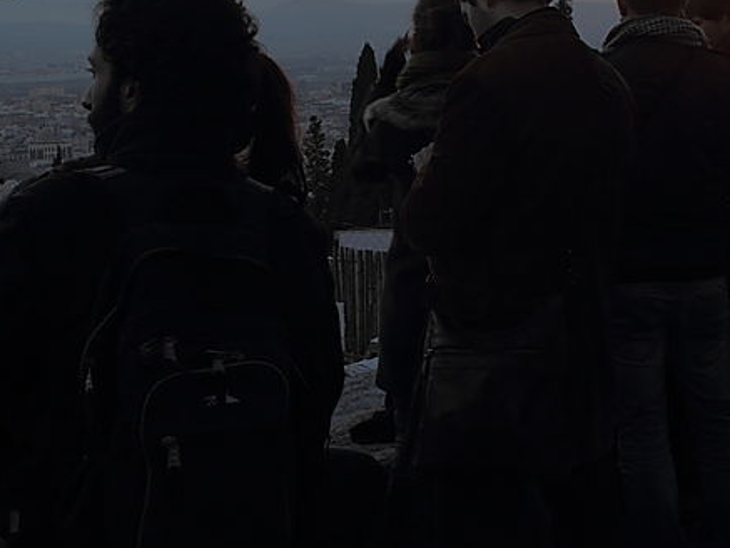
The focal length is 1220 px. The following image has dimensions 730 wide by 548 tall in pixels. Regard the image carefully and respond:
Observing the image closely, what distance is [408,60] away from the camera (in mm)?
3974

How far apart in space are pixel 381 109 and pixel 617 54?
2.55 ft

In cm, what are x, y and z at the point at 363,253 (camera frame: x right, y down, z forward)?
(-2, -27, 1544)

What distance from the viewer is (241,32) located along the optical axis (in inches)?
82.1

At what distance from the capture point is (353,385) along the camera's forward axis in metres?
6.35

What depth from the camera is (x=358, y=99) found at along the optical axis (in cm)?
3722

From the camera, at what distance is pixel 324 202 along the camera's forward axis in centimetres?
4452

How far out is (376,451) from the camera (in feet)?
15.5

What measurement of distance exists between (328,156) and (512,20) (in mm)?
47554

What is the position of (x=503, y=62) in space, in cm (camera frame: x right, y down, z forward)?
(32, -49, 280)

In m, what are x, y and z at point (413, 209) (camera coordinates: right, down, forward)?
(0.11, -0.15, 2.81)

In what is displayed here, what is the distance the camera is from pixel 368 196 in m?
35.6

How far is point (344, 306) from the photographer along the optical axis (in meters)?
15.6

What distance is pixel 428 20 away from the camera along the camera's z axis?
394 centimetres
